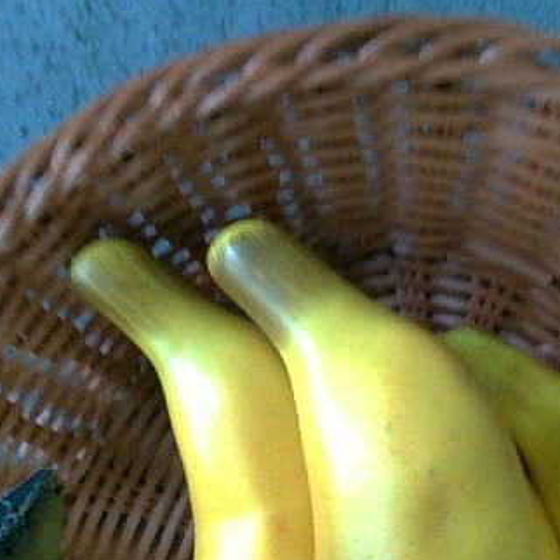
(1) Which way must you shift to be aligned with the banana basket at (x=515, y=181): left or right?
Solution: Hmm, right.
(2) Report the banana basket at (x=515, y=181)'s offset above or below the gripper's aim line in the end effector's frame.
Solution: The gripper should go 20 mm up.
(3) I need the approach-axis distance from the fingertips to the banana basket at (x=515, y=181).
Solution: Looks like 84 mm.
